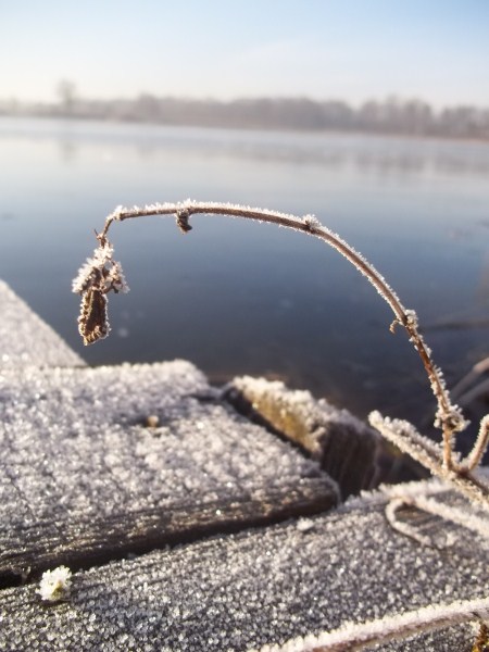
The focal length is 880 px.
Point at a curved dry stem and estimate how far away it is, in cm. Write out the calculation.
Position in the image: (352, 255)
Opposite edges: (121, 207), (463, 418)
Size in the image = sqrt((463 - 121)^2 + (418 - 207)^2) = 402 px
True size: about 14.2 cm
Distance from the camera = focal length * true size / size in the image = 880 * 14.2 / 402 = 31.1 cm
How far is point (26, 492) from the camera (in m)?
0.37
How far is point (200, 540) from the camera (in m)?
0.37
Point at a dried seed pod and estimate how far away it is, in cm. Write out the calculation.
Position in the image: (93, 316)
Opposite edges: (91, 343), (95, 288)
Size in the image = sqrt((95 - 91)^2 + (343 - 288)^2) = 55 px
True size: about 2.0 cm
Distance from the camera = focal length * true size / size in the image = 880 * 2.0 / 55 = 32.0 cm
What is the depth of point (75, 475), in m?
0.39
